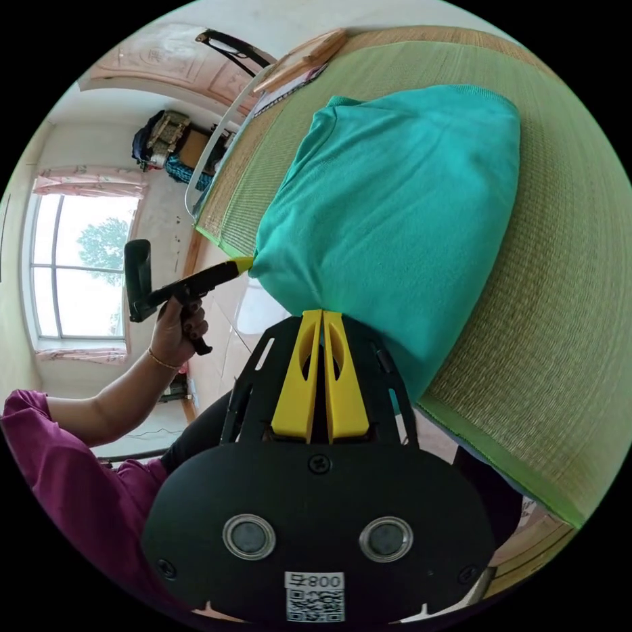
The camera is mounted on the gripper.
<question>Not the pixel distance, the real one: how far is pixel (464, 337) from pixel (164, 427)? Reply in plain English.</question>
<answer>From pixel (464, 337) to pixel (164, 427) it is 4.441 m.</answer>
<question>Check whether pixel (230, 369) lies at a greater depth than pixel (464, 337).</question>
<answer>yes</answer>
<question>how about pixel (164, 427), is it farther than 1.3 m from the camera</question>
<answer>yes</answer>
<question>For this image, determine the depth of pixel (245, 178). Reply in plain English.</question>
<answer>As far as I can tell, pixel (245, 178) is 0.515 m from the camera.</answer>
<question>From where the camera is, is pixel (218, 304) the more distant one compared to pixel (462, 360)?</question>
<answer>yes</answer>
